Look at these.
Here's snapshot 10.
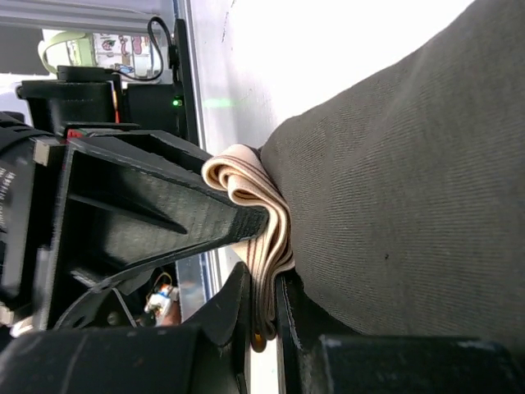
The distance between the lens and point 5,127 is sixteen centimetres.
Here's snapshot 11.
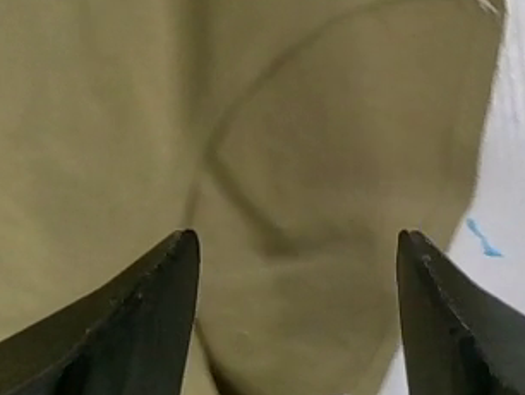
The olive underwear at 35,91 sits twenty centimetres from the camera.
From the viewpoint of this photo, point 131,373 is ten centimetres away.
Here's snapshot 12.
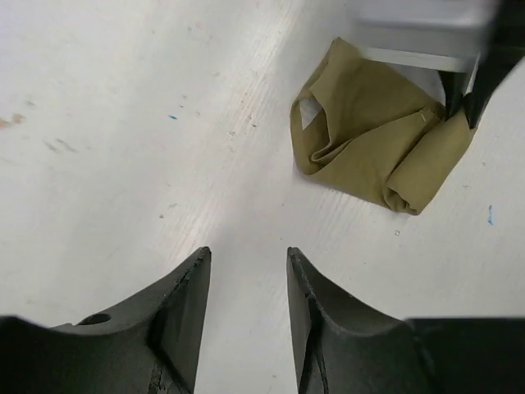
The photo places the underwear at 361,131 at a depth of twenty-five centimetres.
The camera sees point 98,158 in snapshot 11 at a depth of twenty-one centimetres.
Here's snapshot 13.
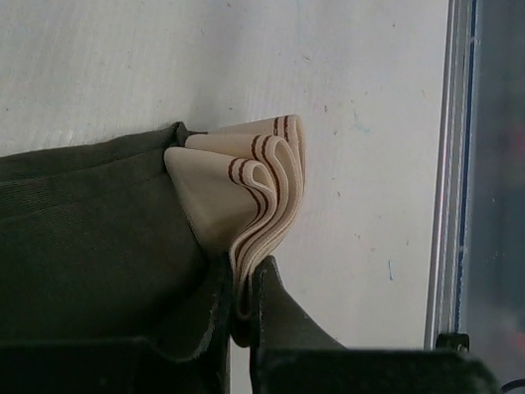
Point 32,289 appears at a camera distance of ten centimetres.
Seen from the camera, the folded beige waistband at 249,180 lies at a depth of twelve centimetres.
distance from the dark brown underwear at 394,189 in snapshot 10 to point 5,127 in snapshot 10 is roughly nineteen centimetres
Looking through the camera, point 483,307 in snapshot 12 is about twenty-seven centimetres away.
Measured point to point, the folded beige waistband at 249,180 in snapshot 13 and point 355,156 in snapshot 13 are fourteen centimetres apart.
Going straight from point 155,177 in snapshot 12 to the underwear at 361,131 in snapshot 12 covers sixteen centimetres.
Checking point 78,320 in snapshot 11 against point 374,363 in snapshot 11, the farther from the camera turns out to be point 374,363 in snapshot 11.
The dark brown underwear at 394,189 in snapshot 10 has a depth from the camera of eight centimetres.
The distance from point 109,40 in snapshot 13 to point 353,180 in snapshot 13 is sixteen centimetres.
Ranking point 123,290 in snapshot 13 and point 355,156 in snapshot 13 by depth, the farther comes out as point 355,156 in snapshot 13.
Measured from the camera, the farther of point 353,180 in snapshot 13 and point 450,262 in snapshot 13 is point 450,262 in snapshot 13.
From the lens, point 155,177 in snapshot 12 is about twenty-five centimetres away.
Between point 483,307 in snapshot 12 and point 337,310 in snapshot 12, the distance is twenty-six centimetres.
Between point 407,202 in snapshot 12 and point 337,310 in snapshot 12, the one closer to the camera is point 337,310 in snapshot 12.
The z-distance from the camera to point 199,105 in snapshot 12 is twenty-five centimetres.
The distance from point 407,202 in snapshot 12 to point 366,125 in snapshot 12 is seven centimetres.
